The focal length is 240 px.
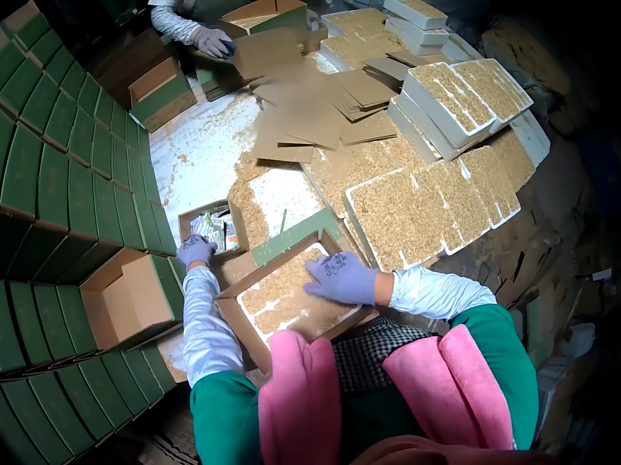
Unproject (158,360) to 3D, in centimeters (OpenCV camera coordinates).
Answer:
(-50.9, 44.4, 60.3)

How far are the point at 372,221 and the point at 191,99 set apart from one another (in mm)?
873

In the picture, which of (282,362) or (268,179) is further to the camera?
(268,179)

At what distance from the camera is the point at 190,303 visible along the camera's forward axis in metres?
0.396

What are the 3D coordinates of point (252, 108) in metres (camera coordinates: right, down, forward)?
(-0.219, -0.478, 0.809)

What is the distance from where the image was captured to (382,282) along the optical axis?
0.358 meters

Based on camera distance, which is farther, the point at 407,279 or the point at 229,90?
the point at 229,90

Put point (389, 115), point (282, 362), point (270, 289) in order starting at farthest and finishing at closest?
point (389, 115)
point (270, 289)
point (282, 362)

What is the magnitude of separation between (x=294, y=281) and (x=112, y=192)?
0.532 metres

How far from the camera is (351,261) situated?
0.394m

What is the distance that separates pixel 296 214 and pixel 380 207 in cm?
26.2

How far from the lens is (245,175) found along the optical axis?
743 millimetres

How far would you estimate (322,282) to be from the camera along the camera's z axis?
0.400m

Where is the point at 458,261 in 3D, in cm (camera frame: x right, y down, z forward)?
(108.5, 21.7, 149.0)

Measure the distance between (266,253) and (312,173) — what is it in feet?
0.844

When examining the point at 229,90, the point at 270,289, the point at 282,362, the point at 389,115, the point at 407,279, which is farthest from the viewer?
the point at 229,90

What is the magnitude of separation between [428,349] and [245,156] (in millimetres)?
753

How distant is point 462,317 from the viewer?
291 millimetres

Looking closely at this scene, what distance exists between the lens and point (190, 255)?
0.504 meters

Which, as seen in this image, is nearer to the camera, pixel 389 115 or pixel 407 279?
pixel 407 279

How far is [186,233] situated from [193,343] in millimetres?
376

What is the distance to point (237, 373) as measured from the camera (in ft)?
0.993

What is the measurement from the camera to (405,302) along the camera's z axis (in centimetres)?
34.0
